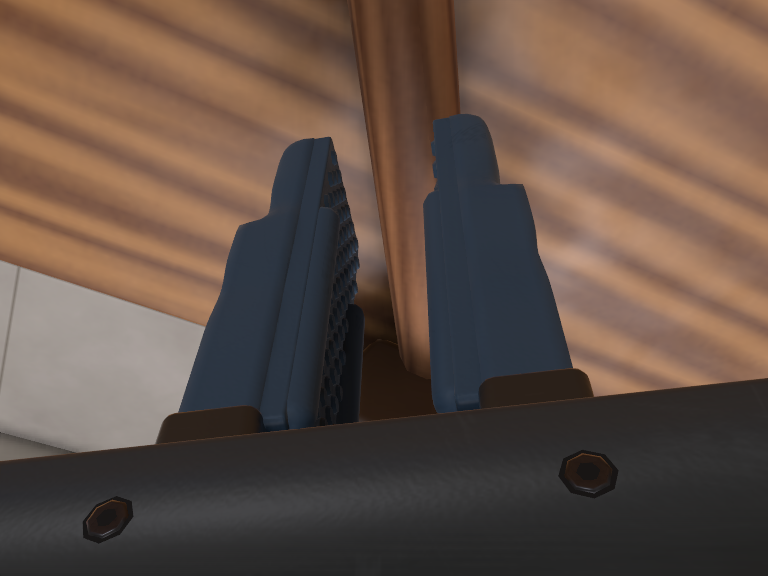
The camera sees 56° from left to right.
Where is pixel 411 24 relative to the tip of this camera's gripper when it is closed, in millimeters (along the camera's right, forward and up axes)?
(3, -9, 31)

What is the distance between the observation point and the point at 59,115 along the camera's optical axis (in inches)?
7.02

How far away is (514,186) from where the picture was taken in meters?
0.116

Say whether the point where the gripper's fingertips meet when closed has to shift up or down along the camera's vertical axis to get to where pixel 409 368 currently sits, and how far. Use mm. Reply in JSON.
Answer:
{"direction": "down", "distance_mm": 45}

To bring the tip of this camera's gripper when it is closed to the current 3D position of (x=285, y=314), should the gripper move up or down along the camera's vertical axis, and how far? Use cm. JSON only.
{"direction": "down", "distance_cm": 2.5}

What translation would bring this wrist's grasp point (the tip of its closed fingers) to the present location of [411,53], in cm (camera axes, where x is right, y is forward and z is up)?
(0.4, -0.6, 2.6)

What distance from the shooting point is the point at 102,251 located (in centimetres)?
20.4

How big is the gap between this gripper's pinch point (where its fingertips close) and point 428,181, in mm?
15

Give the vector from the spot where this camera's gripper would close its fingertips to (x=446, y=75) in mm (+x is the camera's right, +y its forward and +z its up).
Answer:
(11, 0, 24)

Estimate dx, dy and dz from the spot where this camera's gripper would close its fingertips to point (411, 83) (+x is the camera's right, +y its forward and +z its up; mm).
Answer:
(4, -2, 21)

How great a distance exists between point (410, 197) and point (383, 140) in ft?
0.049

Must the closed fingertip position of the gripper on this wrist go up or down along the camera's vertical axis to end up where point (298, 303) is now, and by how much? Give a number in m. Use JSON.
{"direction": "down", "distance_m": 0.024}

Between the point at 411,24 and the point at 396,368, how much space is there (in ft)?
0.330

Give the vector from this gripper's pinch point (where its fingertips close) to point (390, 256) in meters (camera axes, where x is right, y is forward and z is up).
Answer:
(0.000, 0.031, -0.013)

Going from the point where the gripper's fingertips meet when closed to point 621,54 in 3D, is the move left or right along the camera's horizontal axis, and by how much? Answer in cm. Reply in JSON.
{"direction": "right", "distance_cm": 5.3}

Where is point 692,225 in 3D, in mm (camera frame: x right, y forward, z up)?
(84, 196, 17)

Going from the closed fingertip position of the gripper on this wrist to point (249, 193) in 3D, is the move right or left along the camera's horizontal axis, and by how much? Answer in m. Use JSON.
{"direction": "left", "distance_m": 0.038}

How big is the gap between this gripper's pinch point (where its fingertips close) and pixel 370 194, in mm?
40

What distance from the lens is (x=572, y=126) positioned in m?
0.178
